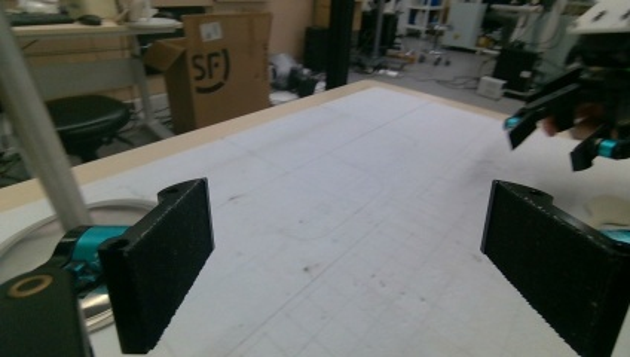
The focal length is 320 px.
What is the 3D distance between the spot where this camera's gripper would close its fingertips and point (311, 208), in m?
0.21

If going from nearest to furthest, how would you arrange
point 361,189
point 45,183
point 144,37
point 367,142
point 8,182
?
1. point 45,183
2. point 361,189
3. point 367,142
4. point 8,182
5. point 144,37

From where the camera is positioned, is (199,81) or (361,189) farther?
(199,81)

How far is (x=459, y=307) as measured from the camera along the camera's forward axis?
0.23 meters

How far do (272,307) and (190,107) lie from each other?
161.9 centimetres

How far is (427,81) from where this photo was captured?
3.24 m

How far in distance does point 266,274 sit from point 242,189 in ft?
0.40

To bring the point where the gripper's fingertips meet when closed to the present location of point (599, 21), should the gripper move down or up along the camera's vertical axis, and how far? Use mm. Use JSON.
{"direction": "up", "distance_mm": 145}

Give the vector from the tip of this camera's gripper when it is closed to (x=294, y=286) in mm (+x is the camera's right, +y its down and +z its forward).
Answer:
(-25, 73, 128)

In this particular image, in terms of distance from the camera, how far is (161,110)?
215.1 centimetres

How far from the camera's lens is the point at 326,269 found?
0.844ft

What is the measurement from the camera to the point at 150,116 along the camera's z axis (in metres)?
1.88

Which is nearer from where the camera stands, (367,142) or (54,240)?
(54,240)

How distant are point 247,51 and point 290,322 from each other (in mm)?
1764

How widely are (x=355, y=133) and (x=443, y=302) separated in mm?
308

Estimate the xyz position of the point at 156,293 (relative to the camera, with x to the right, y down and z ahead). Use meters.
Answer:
(-0.032, 0.024, 0.066)

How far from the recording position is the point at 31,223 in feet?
0.94

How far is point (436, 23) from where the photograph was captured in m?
4.33

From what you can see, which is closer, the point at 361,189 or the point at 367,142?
the point at 361,189

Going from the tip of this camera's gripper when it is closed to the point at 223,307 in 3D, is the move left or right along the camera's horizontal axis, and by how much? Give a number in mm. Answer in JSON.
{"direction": "left", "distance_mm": 73}

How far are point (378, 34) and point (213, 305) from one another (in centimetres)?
367.1

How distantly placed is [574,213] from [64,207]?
46.9cm

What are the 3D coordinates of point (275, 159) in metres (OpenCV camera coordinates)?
(-0.050, -0.024, 0.408)

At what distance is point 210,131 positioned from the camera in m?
0.47

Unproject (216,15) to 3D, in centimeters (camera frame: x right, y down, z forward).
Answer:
(-47.5, -78.2, 154.1)

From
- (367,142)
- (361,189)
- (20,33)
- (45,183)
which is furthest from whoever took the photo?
(20,33)

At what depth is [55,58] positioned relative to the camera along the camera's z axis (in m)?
1.63
